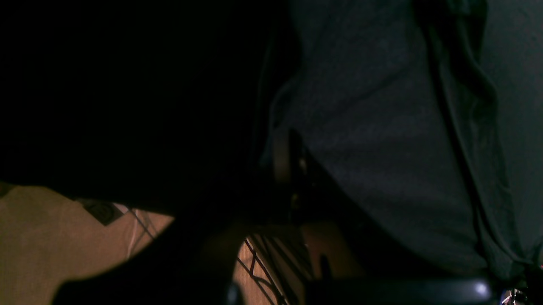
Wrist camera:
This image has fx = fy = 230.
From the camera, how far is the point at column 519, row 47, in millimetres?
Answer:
Somewhere near 238 millimetres.
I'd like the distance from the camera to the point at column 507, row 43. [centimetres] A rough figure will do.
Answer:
It's roughly 23 centimetres from the lens.
